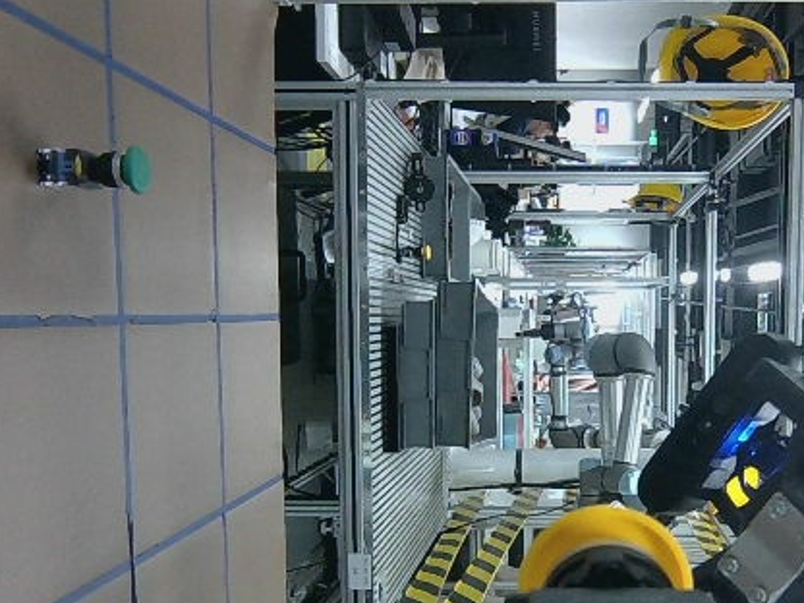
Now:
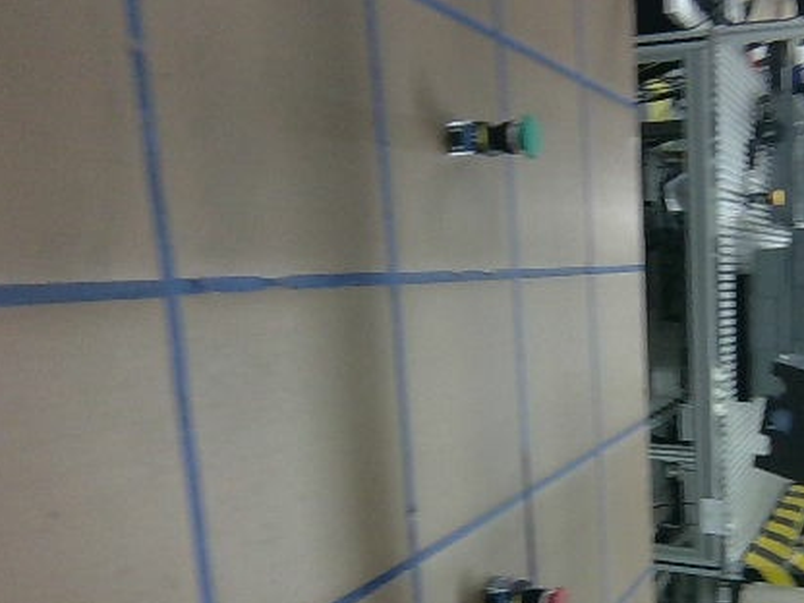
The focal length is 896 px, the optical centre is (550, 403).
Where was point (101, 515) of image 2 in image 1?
out of view
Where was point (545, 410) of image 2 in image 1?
[158, 471]
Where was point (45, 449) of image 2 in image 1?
out of view
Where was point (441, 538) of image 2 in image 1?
out of view
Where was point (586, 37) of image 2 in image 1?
[217, 74]
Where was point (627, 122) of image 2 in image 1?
[264, 167]
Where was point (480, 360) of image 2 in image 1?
[71, 417]
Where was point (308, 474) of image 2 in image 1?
out of view
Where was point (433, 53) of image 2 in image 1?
[17, 68]
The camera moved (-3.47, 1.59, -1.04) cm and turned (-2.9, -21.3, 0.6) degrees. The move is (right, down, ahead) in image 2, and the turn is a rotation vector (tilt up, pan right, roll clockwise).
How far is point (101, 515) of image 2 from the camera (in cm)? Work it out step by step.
Same point in image 1: out of view, so can't triangulate
Depth by eye ≈ 48.0 cm
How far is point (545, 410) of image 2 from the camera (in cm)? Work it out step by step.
Same point in image 1: (158, 471)
Lens distortion: small
With the camera's turn undone = (158, 471) rotated by (2.9, 21.3, -0.6) degrees = (515, 423)
Disparity in x = 515 - 545 = -30 px
Pixels from centre = 515 - 550 = -35 px
Depth = (focal length · move right - pixels from centre · move ahead) / disparity = (896 · (-3.47) - (-35) · (-1.04)) / (-30) = (-3109.12 - 36.4) / (-30) = -3145.52 / (-30) = 104.9 cm
